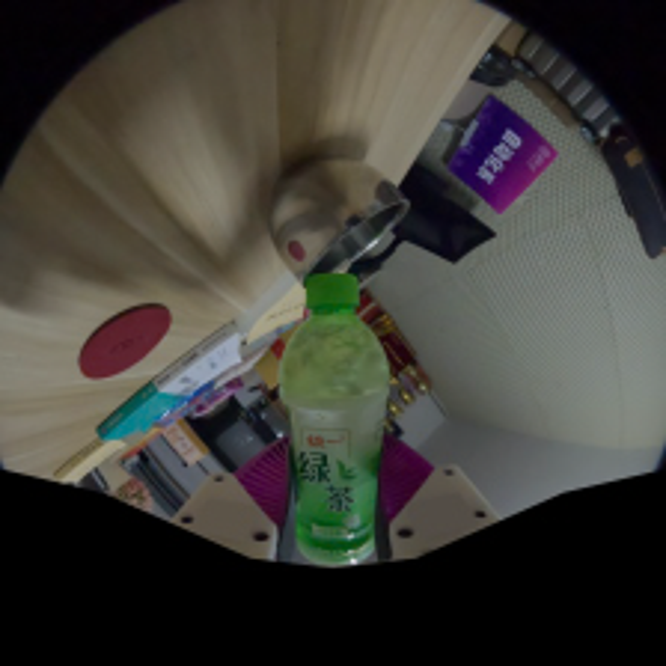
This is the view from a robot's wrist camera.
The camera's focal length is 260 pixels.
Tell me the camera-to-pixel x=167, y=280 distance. 0.5 feet
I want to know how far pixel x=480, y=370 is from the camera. 7.1 feet
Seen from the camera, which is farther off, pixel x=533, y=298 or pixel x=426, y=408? Pixel x=426, y=408
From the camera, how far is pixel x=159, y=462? 9.4 feet
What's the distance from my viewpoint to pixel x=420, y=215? 4.2 feet
